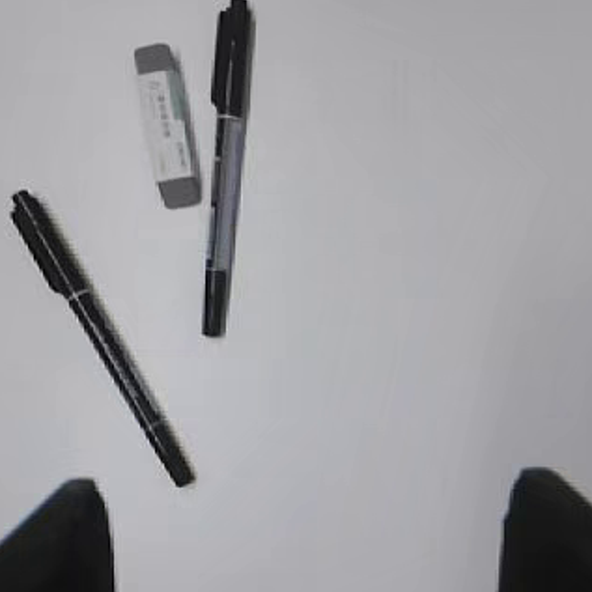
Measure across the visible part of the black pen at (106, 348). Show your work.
True span: about 13.7 cm
Edges: (17, 195), (185, 483)
Apparent span = sqrt((185 - 17)^2 + (483 - 195)^2) = 333 px
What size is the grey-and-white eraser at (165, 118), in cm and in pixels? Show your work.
True span: about 6.5 cm
Edges: (154, 46), (180, 206)
Apparent span = sqrt((180 - 154)^2 + (206 - 46)^2) = 162 px
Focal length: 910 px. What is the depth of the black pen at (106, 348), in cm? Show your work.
Distance = focal length * true span / apparent span = 910 * 13.7 / 333 = 37.4 cm
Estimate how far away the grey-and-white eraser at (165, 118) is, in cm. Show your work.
Distance = focal length * true span / apparent span = 910 * 6.5 / 162 = 36.5 cm
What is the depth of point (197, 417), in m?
0.38
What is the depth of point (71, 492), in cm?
11.2
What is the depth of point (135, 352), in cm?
38.4
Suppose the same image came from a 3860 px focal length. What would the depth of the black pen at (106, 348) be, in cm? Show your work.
Distance = focal length * true span / apparent span = 3860 * 13.7 / 333 = 158.8 cm
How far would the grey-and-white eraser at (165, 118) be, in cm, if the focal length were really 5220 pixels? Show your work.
Distance = focal length * true span / apparent span = 5220 * 6.5 / 162 = 209.4 cm
